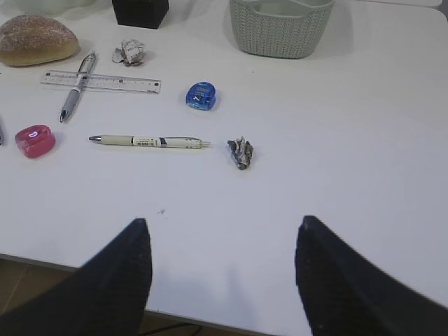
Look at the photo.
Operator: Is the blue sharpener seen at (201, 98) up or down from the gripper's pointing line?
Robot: You'd move down.
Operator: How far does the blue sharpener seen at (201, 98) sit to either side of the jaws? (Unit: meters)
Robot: Around 0.021 m left.
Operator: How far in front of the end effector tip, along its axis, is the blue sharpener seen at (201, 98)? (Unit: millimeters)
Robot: 347 mm or so.
